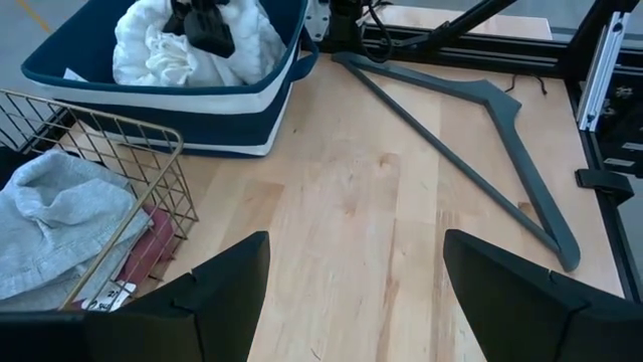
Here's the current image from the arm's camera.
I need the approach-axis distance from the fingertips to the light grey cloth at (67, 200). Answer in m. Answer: 0.173m
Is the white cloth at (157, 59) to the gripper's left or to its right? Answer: left
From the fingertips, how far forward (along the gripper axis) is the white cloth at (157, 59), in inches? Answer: 12.1in
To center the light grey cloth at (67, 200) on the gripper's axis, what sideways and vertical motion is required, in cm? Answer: left by 24.4cm, down by 5.9cm
